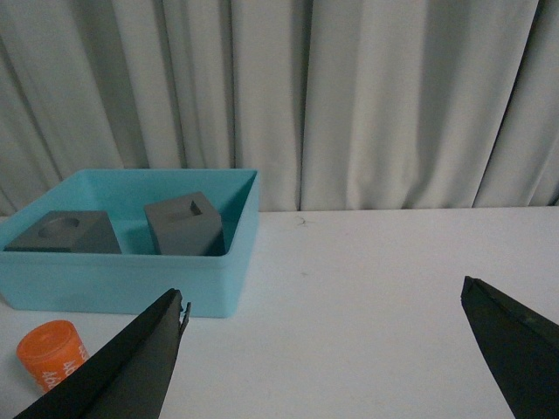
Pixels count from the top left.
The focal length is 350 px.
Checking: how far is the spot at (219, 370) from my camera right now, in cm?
37.9 cm

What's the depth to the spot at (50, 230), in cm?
47.9 cm

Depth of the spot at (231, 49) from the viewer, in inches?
19.9 in

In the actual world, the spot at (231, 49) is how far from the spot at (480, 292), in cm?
50.5 cm

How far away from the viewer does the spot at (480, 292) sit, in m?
0.092 m

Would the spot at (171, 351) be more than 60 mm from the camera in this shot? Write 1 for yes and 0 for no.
1

